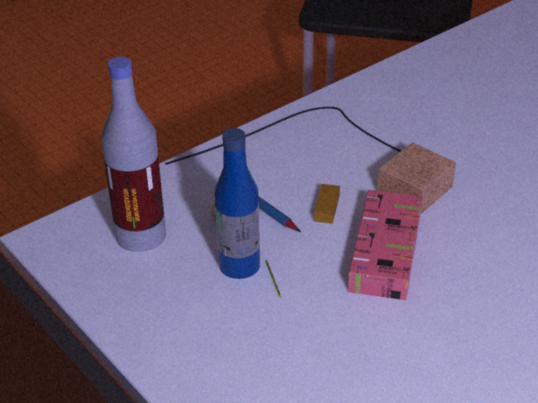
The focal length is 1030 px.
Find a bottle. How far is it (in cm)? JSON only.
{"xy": [237, 211], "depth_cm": 138.7}
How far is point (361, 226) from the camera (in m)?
1.491
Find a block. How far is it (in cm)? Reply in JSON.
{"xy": [326, 203], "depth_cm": 156.5}
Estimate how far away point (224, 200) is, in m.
1.381
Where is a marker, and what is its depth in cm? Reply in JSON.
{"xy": [276, 214], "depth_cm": 155.4}
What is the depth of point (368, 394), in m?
1.298
